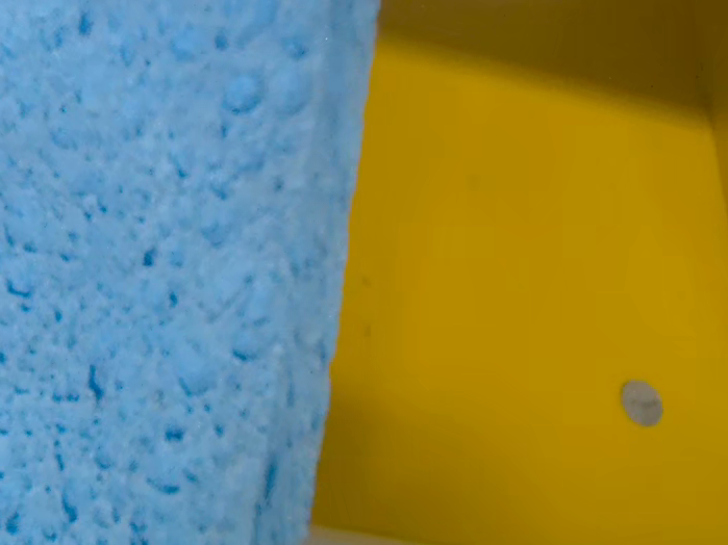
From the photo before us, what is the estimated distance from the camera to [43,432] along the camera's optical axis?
85 millimetres

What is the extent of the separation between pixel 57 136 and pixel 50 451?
1.56 inches

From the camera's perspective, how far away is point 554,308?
0.561ft

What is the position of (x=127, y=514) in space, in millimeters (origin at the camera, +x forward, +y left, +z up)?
(81, 29, -28)

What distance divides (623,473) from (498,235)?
54 millimetres

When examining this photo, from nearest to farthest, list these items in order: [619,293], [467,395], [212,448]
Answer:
[212,448], [467,395], [619,293]

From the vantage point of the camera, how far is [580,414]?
0.531 feet

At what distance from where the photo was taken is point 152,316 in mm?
83

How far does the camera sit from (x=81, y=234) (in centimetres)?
8.7

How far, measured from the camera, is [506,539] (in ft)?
0.47

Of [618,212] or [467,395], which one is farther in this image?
[618,212]

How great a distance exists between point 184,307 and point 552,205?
0.12 meters

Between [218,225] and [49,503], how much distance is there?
41mm

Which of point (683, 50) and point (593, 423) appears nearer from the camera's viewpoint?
point (593, 423)

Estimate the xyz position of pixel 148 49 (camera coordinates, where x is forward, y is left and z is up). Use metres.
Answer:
(0.087, 0.027, 0.026)

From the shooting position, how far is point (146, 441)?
0.08 metres

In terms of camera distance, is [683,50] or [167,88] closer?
[167,88]

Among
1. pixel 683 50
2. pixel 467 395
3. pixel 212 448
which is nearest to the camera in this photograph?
pixel 212 448

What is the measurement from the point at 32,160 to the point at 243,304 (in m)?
0.04

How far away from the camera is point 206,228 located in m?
0.08

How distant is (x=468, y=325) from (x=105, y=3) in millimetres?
100

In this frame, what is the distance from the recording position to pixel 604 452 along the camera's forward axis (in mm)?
160

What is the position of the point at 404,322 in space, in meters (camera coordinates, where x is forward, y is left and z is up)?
(0.155, -0.007, -0.010)
